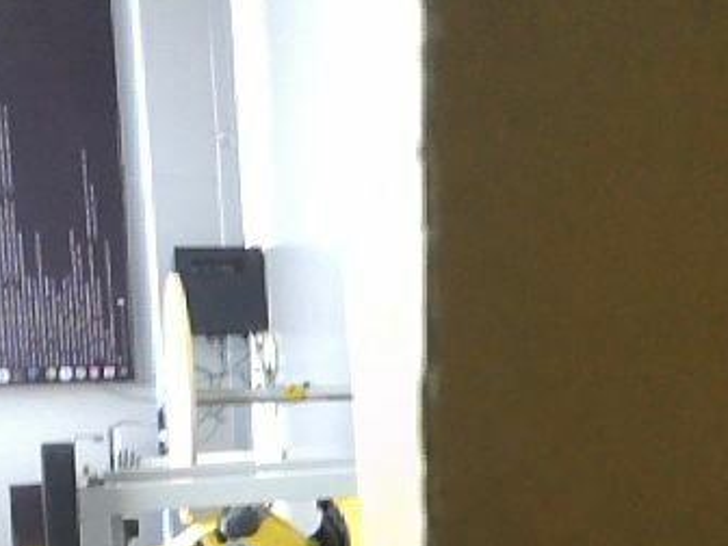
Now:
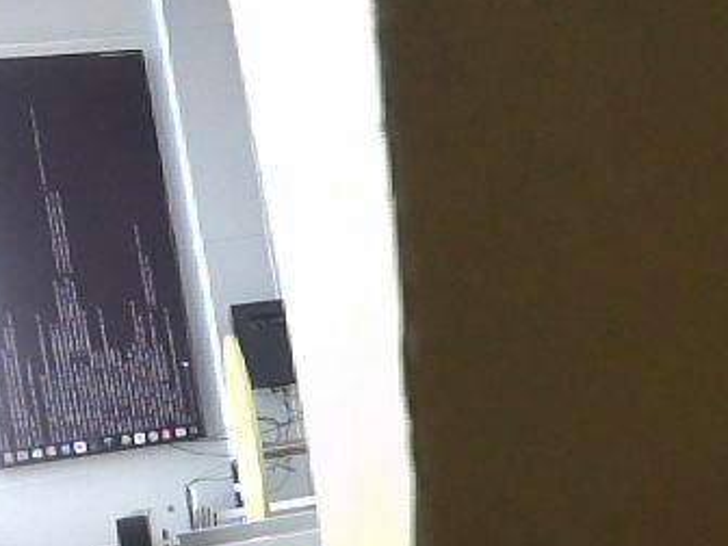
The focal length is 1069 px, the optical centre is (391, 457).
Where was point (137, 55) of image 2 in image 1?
out of view
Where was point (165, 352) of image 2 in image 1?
[101, 287]
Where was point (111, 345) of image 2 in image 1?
[46, 273]
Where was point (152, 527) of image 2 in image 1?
[77, 457]
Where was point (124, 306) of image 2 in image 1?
[63, 234]
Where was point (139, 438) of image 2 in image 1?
[65, 374]
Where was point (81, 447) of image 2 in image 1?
[3, 376]
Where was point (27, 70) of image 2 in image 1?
out of view
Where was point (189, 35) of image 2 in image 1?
out of view
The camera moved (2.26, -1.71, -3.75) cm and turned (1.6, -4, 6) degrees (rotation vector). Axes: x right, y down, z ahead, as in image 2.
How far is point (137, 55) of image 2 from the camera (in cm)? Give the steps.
In image 1: out of view, so can't triangulate
Estimated depth ≈ 562.1 cm
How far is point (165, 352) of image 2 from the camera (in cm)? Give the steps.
In image 1: (101, 287)
Lens distortion: small
Without the rotation = (101, 287) rotated by (-1.6, 4, -6) degrees = (166, 347)
Shift in y = 347 - 352 = -5 px, too small to triangulate
Estimated depth ≈ 566.1 cm
